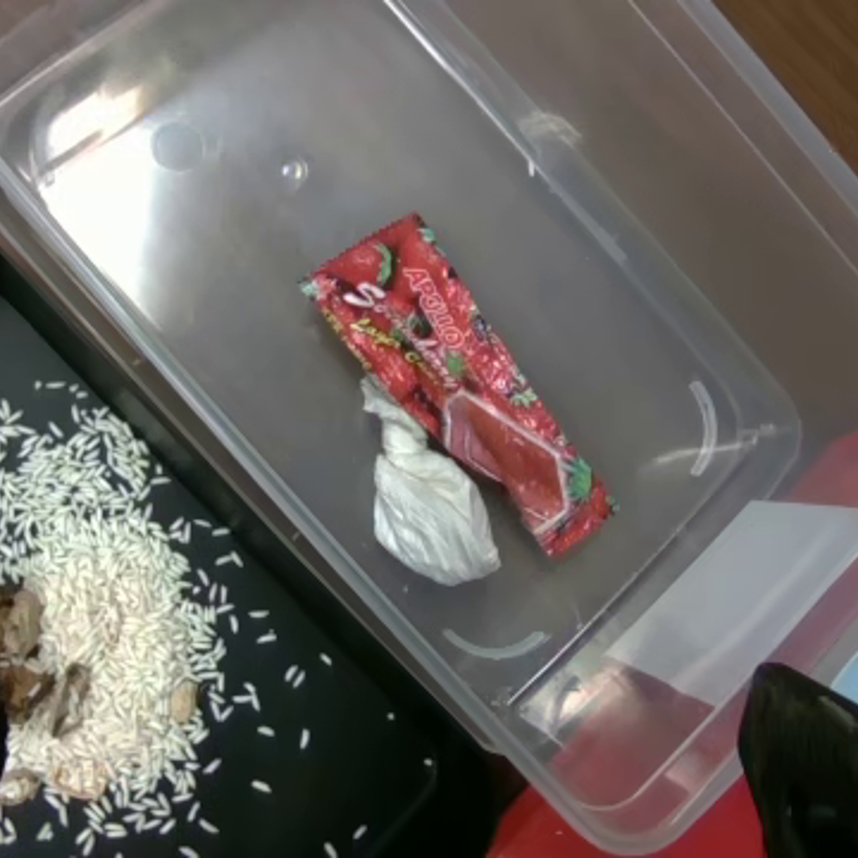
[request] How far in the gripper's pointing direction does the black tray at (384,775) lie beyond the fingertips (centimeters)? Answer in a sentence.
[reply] Moving straight along its axis, the tool tip reaches the level of the black tray after 12.3 cm.
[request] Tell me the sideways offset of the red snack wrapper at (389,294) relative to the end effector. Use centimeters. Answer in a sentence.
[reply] Seen from the wrist camera, the red snack wrapper is offset from the fingertips by 0.6 cm to the right.
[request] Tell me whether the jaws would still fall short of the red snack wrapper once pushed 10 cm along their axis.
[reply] Yes.
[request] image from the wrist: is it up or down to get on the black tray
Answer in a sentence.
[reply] To aim directly at the black tray, the end effector must shift, in its own camera frame, down.
